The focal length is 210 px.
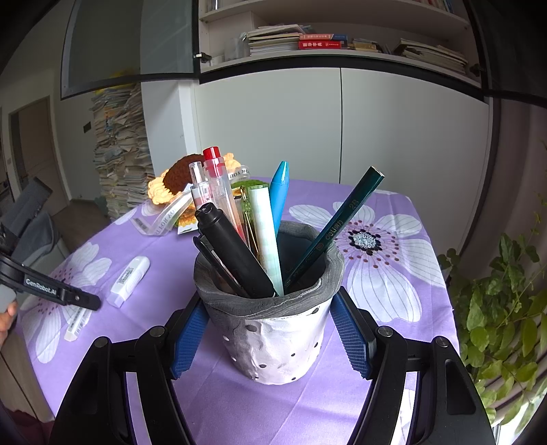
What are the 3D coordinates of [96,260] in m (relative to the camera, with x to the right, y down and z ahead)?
(-0.283, 0.043, 0.254)

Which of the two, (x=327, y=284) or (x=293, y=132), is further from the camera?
(x=293, y=132)

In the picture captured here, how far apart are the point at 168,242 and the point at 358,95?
0.60 metres

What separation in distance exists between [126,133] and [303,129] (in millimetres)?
967

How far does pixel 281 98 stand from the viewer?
0.55 metres

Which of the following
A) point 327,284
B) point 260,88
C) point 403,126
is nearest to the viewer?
point 327,284

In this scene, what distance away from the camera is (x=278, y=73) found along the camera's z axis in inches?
20.05

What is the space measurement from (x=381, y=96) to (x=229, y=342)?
0.66m

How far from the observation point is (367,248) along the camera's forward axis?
254mm

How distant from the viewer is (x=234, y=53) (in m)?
0.54

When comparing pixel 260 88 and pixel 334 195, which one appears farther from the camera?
pixel 260 88

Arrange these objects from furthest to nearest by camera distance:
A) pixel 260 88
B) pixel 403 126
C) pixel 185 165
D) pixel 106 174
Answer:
pixel 106 174 → pixel 260 88 → pixel 403 126 → pixel 185 165

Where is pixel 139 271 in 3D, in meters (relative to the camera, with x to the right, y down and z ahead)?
(-0.160, 0.045, 0.216)

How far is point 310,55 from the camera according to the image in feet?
1.51

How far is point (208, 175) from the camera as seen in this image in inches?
3.52

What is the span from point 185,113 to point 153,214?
478 mm

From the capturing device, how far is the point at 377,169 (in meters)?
0.57

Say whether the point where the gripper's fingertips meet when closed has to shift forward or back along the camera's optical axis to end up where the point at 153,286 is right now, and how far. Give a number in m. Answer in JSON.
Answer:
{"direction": "forward", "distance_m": 0.085}

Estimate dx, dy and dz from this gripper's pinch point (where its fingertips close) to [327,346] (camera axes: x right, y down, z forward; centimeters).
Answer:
(4.4, 5.4, 1.9)

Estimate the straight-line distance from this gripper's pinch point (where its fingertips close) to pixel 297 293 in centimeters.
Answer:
5.2

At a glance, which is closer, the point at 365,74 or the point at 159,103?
the point at 365,74

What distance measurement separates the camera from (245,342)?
0.09m

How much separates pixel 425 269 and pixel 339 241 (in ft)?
0.40

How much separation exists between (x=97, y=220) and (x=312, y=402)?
7.760ft

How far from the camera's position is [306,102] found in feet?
1.77

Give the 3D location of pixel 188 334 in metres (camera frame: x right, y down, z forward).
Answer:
(-0.036, 0.043, 0.078)

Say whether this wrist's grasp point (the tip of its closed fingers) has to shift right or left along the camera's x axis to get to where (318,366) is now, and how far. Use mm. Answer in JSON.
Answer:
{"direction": "right", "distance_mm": 34}
